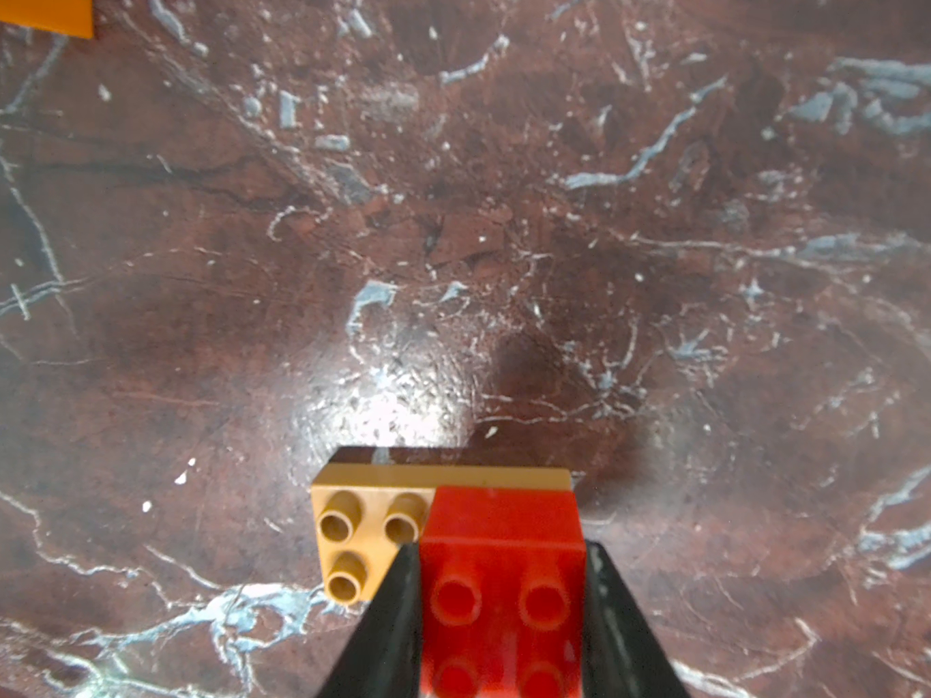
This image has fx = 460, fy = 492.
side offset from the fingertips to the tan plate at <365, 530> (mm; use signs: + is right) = -33
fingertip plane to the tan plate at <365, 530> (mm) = 15
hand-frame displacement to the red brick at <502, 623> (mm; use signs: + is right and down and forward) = [0, 0, -11]
